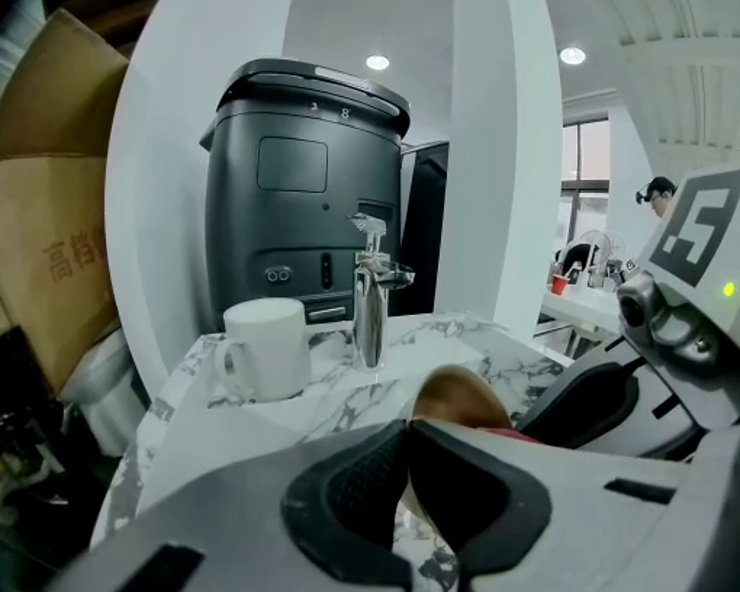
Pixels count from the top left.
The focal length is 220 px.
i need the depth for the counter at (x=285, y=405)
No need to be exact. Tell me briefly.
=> Its depth is about 22 cm.
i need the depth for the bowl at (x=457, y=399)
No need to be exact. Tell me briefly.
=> Its depth is about 15 cm.
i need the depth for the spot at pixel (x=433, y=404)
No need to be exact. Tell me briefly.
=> Its depth is about 15 cm.
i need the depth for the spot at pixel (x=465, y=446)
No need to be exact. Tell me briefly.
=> Its depth is about 7 cm.
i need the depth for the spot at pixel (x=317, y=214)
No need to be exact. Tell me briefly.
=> Its depth is about 52 cm.
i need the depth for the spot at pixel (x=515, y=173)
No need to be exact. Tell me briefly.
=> Its depth is about 37 cm.
